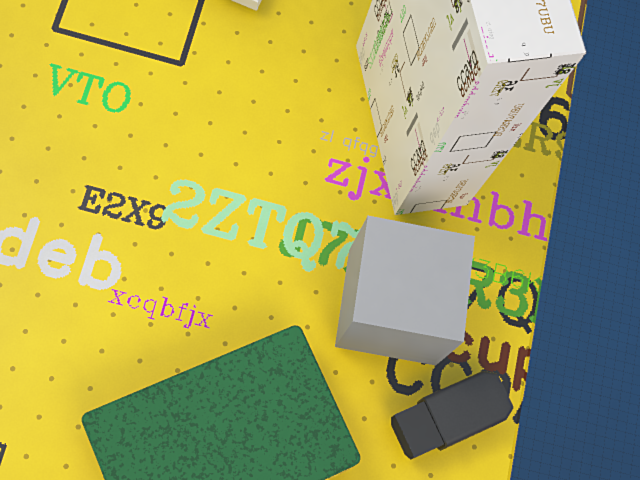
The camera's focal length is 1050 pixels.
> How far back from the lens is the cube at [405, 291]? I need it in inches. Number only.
17.9
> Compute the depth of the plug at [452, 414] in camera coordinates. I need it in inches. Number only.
18.6
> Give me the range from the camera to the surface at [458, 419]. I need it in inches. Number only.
18.6
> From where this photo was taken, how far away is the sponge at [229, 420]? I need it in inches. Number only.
17.7
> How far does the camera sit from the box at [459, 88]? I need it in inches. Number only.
15.9
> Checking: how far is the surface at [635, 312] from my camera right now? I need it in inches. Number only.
55.3
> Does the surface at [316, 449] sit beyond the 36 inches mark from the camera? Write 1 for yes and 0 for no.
0
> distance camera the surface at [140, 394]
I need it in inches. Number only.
17.6
